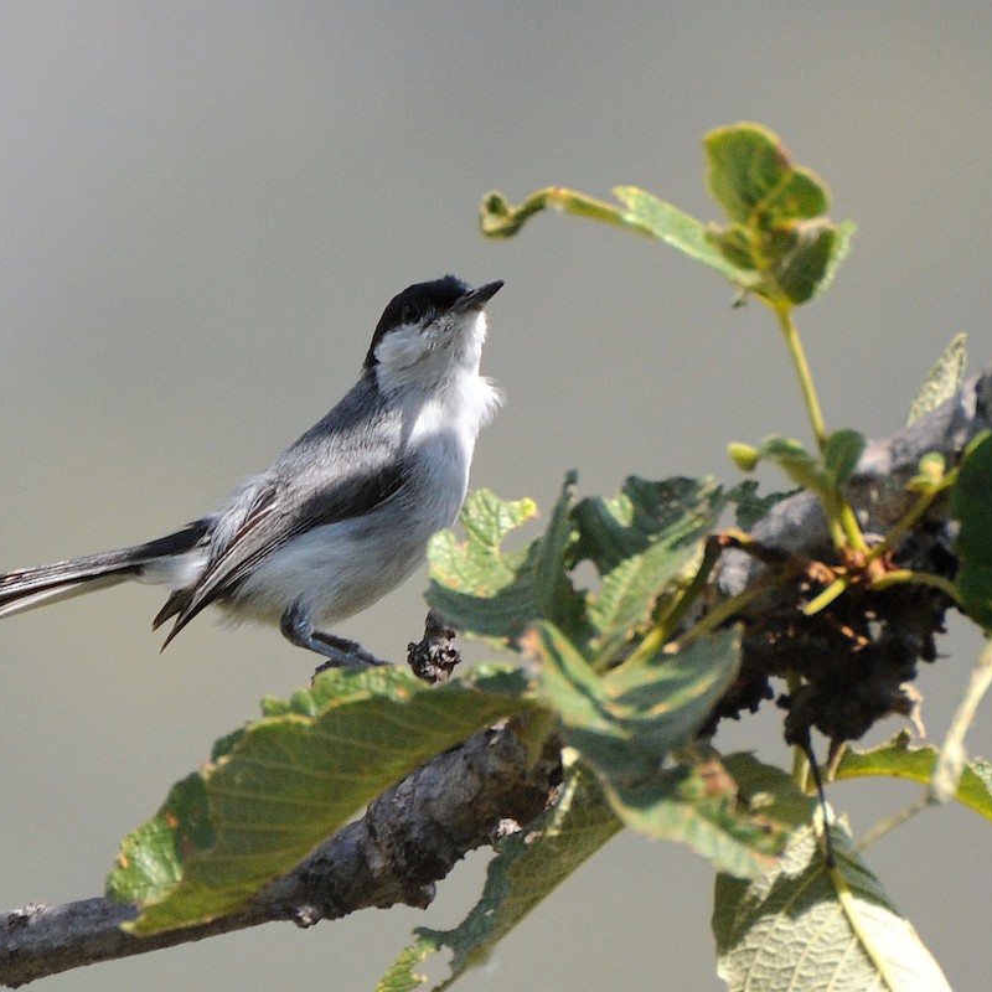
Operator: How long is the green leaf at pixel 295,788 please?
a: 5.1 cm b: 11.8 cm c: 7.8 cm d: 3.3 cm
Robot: c
